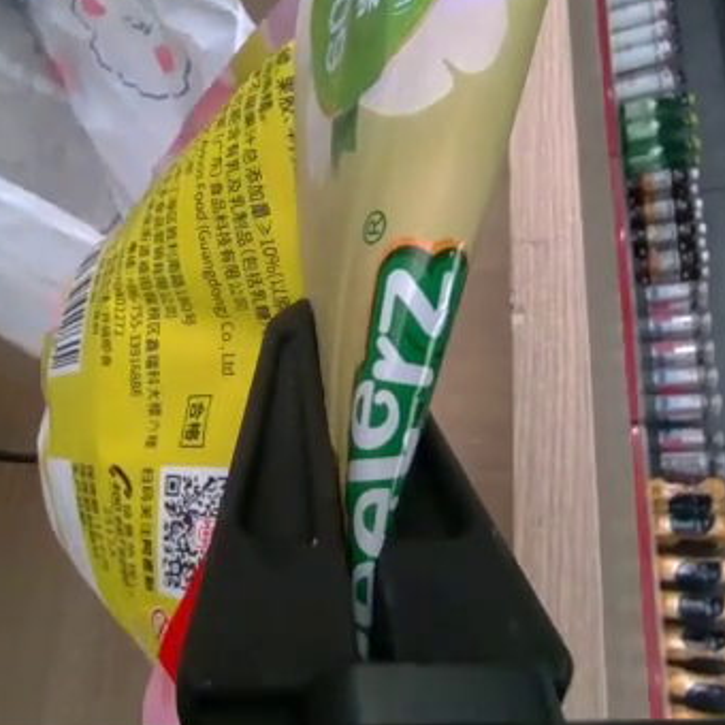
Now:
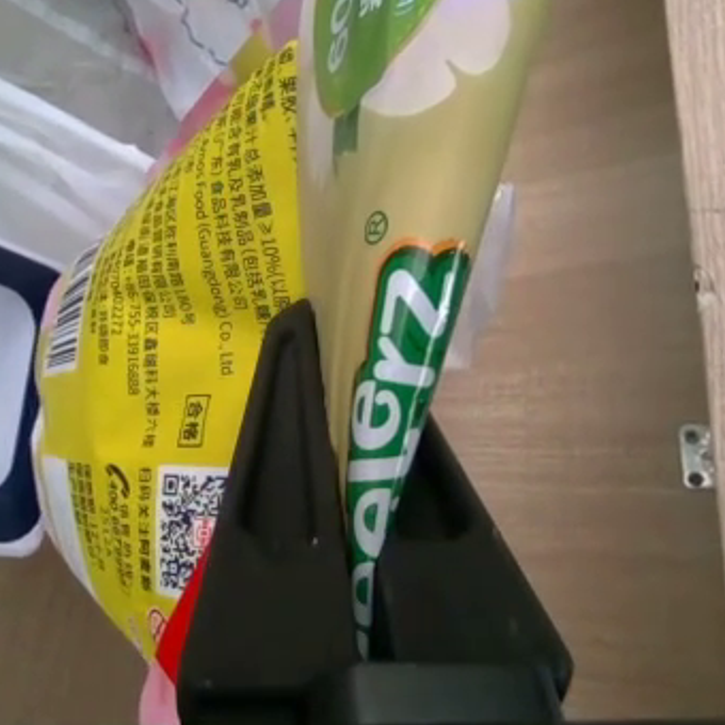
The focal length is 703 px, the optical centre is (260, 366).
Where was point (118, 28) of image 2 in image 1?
[29, 50]
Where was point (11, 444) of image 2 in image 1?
out of view
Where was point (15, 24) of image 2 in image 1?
out of view
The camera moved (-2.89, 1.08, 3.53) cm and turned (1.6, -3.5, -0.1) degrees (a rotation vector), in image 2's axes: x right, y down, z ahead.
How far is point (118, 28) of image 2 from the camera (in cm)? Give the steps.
In image 1: (29, 50)
Lens distortion: small
Corrected for the turn = (29, 50) rotated by (-1.6, 3.5, 0.1) degrees = (79, 78)
Disparity in y = 78 - 28 = 50 px
Pixels from centre = 78 - 366 = -288 px
Depth = (focal length × move down - pixels from centre × move ahead) / disparity = (703 × 1.08 - (-288) × 3.53) / 50 = (759.24 - (-1016.64)) / 50 = 1775.88 / 50 = 35.5 cm
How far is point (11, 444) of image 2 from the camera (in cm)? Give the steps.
In image 1: out of view, so can't triangulate
Depth ≈ 24.5 cm
